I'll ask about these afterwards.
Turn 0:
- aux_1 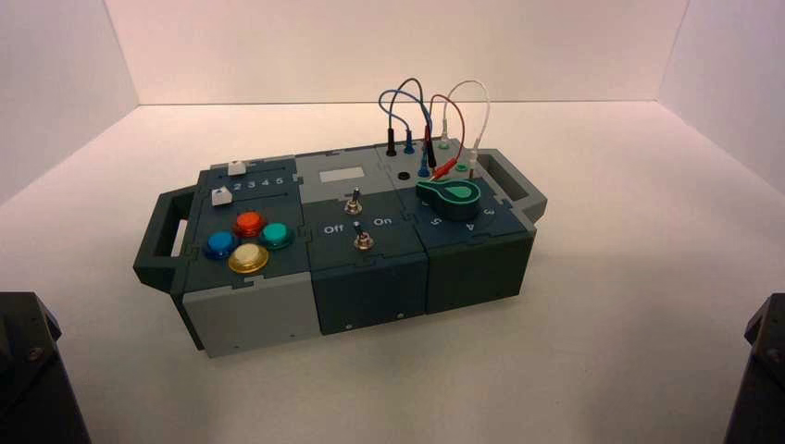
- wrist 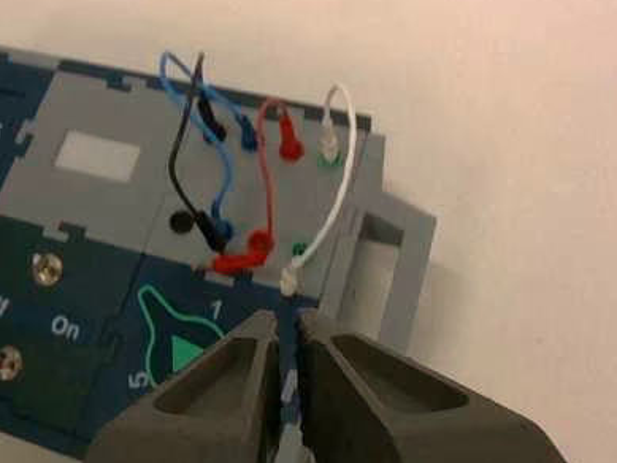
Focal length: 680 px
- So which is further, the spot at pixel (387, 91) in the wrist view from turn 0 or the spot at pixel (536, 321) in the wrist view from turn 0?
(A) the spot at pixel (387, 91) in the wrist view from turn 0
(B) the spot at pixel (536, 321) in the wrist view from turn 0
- (A)
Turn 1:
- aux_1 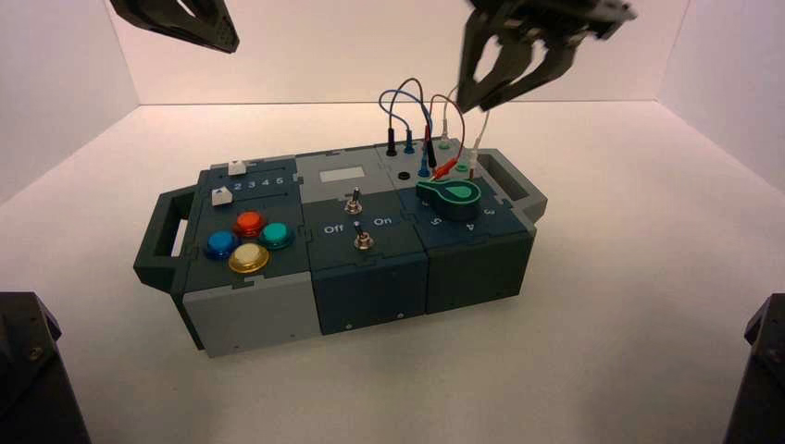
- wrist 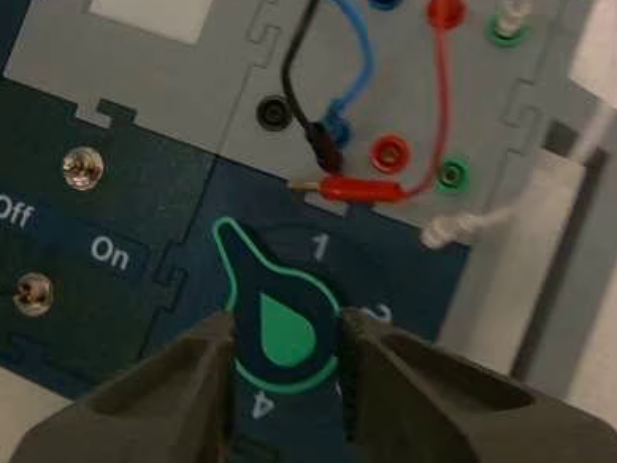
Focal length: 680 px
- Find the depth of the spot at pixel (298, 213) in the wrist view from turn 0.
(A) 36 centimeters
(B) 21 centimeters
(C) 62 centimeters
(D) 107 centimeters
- (A)
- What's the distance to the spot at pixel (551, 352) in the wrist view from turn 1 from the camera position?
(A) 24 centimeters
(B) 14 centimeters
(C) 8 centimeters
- (A)
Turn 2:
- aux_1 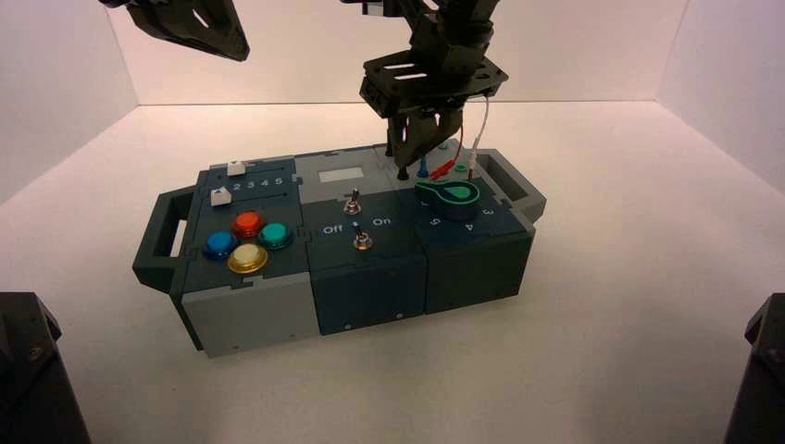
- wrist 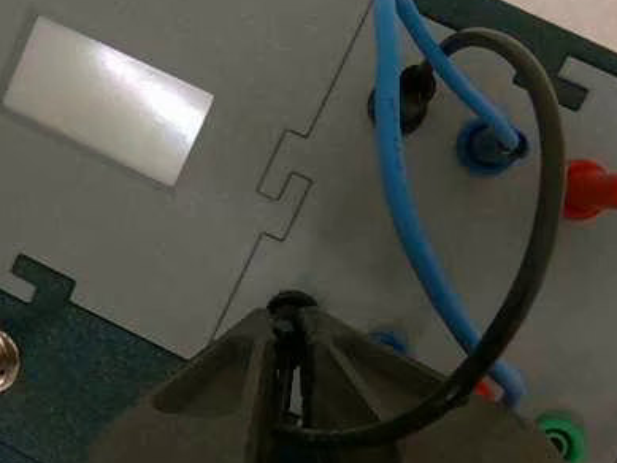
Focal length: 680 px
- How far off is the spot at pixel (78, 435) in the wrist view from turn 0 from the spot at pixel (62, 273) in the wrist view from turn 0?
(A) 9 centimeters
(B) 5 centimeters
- (A)
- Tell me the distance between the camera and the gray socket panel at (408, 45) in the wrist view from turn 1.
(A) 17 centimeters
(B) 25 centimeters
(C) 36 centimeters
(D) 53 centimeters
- (B)
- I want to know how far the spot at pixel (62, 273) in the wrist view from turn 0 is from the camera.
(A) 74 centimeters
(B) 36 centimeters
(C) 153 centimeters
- (B)
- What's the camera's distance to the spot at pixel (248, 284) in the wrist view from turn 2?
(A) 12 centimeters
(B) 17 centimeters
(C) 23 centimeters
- (B)
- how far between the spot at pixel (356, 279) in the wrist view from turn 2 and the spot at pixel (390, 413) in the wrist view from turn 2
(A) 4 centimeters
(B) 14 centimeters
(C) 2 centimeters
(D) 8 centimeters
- (D)
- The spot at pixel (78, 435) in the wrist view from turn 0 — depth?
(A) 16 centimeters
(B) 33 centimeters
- (B)
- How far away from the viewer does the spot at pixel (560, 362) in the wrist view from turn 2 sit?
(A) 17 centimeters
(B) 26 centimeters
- (A)
